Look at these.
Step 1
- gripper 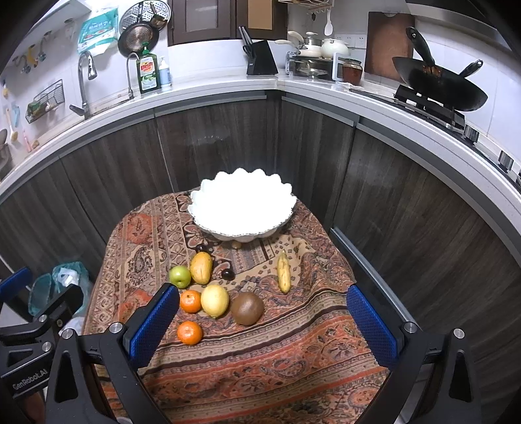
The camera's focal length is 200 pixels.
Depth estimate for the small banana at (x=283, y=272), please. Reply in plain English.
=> The small banana at (x=283, y=272) lies at roughly 40.1 centimetres from the camera.
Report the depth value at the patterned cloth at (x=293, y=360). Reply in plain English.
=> The patterned cloth at (x=293, y=360) is at a depth of 28.6 centimetres.
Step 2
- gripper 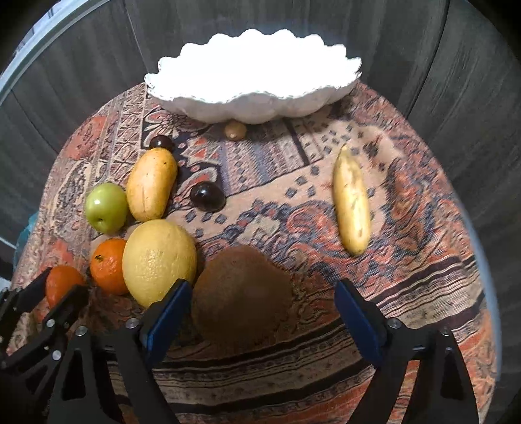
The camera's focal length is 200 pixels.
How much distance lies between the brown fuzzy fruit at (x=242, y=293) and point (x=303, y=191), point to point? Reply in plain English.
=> The actual distance between the brown fuzzy fruit at (x=242, y=293) and point (x=303, y=191) is close to 11.0 centimetres.
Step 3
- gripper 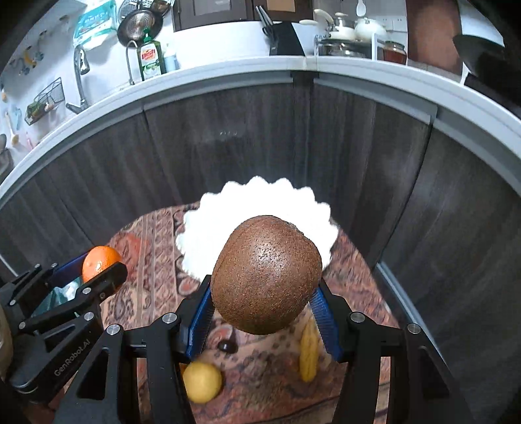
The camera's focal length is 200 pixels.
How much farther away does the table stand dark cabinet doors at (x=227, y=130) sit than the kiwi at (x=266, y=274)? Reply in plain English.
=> The depth of the table stand dark cabinet doors at (x=227, y=130) exceeds that of the kiwi at (x=266, y=274) by 43.4 centimetres.
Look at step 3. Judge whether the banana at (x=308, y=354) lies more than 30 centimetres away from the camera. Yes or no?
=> no
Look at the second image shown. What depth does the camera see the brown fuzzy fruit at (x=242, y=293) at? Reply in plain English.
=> The distance between the lens and the brown fuzzy fruit at (x=242, y=293) is 9.5 centimetres.
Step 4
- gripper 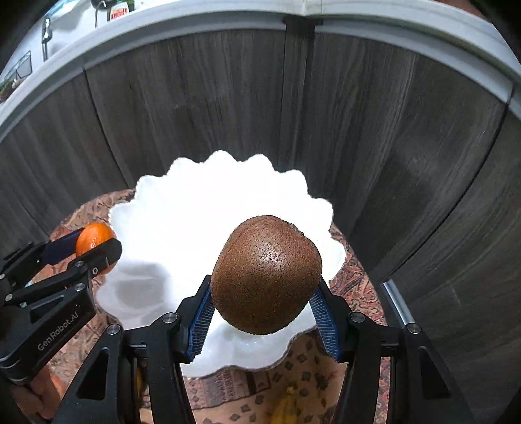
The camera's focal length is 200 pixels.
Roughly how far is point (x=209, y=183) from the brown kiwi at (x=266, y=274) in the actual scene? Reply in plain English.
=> As the crow flies, point (x=209, y=183) to the brown kiwi at (x=266, y=274) is 23.8 centimetres.
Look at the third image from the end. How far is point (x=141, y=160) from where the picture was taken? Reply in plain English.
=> Along the camera's viewing axis, point (x=141, y=160) is 16.5 centimetres out.
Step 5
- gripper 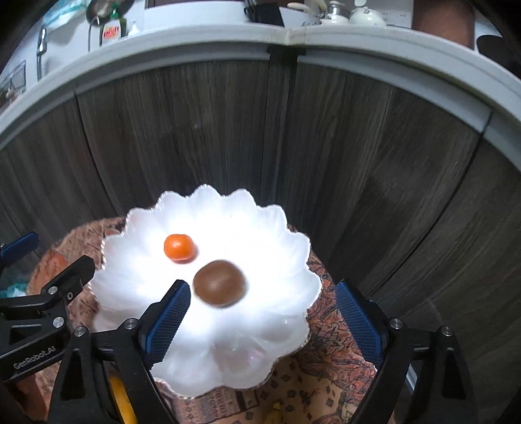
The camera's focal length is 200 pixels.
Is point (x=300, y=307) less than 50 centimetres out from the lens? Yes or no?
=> yes
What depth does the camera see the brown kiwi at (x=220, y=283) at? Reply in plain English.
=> The camera sees the brown kiwi at (x=220, y=283) at a depth of 21.6 centimetres.
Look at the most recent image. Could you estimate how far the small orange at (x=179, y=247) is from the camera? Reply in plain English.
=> The image puts the small orange at (x=179, y=247) at a depth of 26.3 centimetres.
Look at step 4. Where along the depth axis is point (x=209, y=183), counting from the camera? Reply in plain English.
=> Relative to the camera, point (x=209, y=183) sits at a depth of 29.4 centimetres.
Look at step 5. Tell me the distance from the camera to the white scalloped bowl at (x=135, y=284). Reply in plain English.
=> The white scalloped bowl at (x=135, y=284) appears at a camera distance of 23.4 centimetres.
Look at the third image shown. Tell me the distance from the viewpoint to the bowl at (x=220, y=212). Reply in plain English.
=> Measured from the camera, the bowl at (x=220, y=212) is 43.5 centimetres away.
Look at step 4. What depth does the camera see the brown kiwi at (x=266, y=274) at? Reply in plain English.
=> Along the camera's viewing axis, the brown kiwi at (x=266, y=274) is 8.0 centimetres out.
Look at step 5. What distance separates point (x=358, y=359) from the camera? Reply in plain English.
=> The distance between the lens and point (x=358, y=359) is 17.6 centimetres.
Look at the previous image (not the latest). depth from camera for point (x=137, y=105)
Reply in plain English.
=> Point (x=137, y=105) has a depth from the camera of 30.7 centimetres.
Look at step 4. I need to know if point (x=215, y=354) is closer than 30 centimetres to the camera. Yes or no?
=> yes
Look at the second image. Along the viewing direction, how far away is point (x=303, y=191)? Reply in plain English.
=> Seen from the camera, point (x=303, y=191) lies at a depth of 17.5 centimetres.
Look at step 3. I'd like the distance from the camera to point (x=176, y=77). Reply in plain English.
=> Point (x=176, y=77) has a depth from the camera of 36.6 centimetres.
